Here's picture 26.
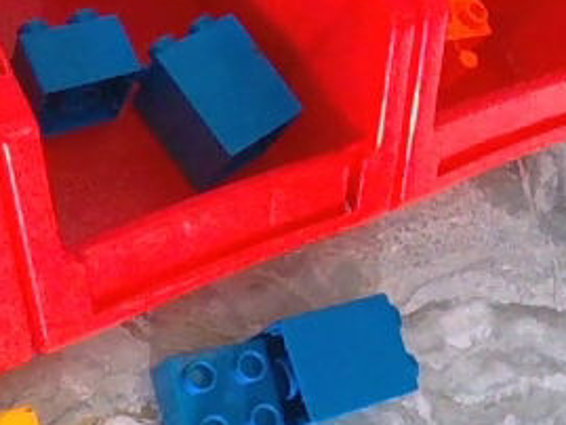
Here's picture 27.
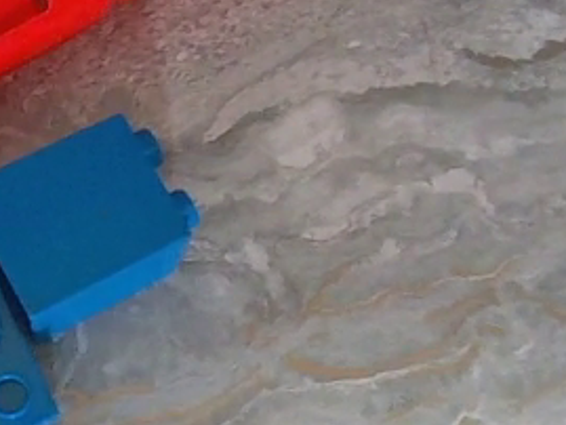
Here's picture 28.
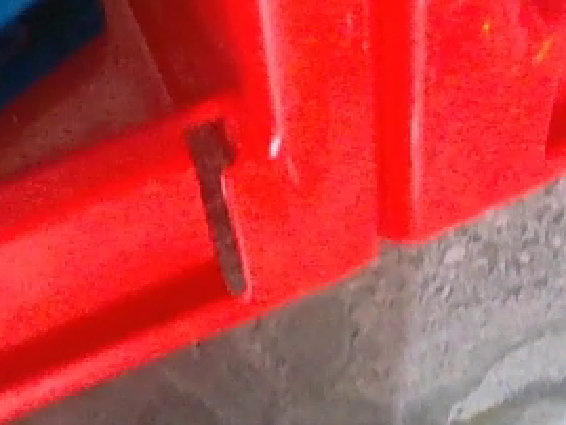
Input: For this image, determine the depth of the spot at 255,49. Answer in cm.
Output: 6.2 cm.
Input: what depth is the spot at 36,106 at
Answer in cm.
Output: 10.9 cm.
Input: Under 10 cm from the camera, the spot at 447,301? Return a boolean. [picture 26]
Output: False
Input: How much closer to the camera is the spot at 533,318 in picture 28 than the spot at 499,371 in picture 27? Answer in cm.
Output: 9.3 cm.
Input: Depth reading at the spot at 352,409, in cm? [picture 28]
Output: 12.0 cm.
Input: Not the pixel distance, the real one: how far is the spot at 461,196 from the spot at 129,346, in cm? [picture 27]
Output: 9.9 cm.
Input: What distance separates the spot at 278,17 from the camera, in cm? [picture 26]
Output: 27.4 cm.
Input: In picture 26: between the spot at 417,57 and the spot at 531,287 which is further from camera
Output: The spot at 531,287.
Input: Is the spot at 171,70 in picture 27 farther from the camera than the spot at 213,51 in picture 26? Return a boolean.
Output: False
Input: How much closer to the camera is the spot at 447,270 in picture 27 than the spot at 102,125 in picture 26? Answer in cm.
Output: 4.5 cm.
